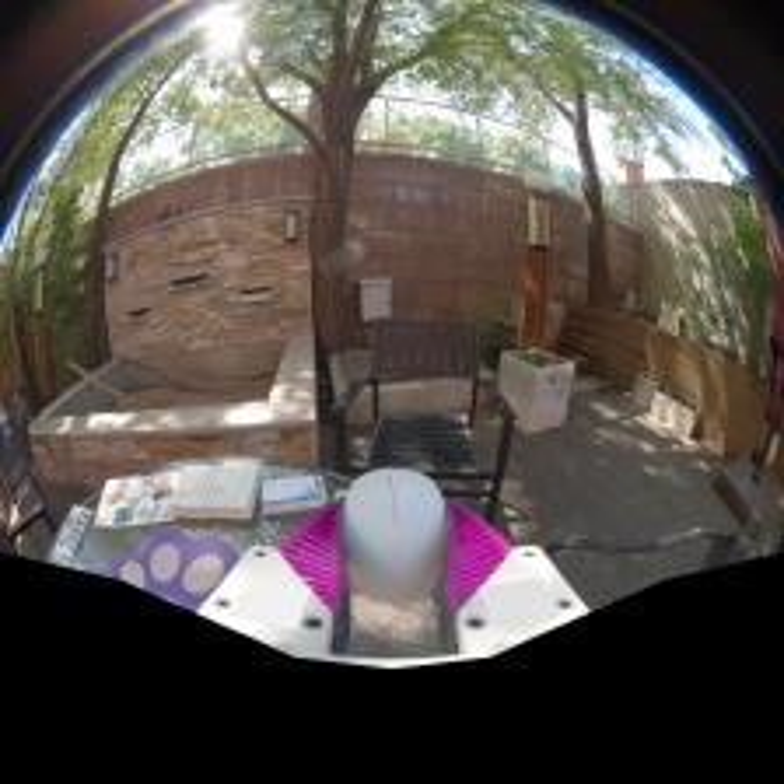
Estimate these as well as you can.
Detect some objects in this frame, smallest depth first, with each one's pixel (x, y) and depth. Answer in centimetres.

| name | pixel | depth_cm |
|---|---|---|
| purple paw-shaped mat | [180, 568] | 29.0 |
| white book | [190, 491] | 41.3 |
| white book | [232, 491] | 43.1 |
| blue and white booklet | [302, 491] | 46.2 |
| black metal chair | [404, 348] | 135.5 |
| wall lantern | [537, 187] | 192.8 |
| wooden lamp post | [537, 187] | 192.8 |
| white planter box | [540, 397] | 200.7 |
| white planter box | [642, 390] | 245.6 |
| wall lantern | [292, 222] | 247.2 |
| white electrical box | [376, 295] | 308.3 |

